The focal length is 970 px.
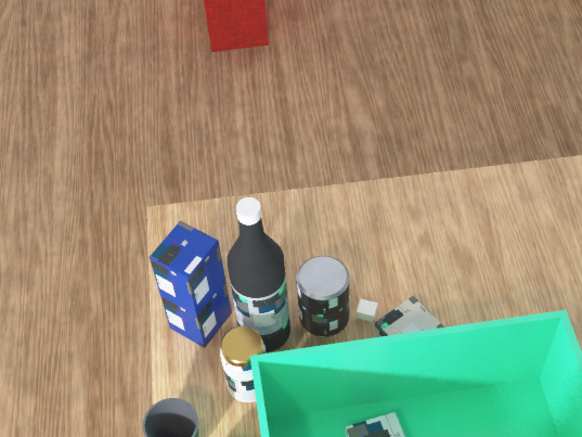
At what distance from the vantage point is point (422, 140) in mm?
2742

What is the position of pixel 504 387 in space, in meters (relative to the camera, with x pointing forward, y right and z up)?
(1.356, 0.295, -0.234)

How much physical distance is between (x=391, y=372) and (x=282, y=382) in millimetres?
146

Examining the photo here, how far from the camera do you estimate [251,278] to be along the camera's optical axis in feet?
4.11

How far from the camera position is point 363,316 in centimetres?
142.4

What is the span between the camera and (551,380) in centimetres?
130.8

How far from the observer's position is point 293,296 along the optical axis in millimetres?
1462

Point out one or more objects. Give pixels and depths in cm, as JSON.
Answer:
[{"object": "box", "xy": [192, 283], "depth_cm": 128.2}, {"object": "cup", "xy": [172, 431], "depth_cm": 132.6}, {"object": "bottle", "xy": [258, 279], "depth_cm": 125.4}, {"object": "can", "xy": [323, 295], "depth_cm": 133.2}]

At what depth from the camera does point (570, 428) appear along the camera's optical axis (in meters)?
1.25

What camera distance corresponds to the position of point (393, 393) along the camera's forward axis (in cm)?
133.4

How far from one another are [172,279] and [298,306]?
208mm

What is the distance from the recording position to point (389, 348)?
1.23m

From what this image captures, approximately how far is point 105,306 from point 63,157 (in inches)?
21.15

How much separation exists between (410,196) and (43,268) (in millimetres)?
1303

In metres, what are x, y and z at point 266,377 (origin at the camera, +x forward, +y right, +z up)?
(1.246, -0.032, -0.206)
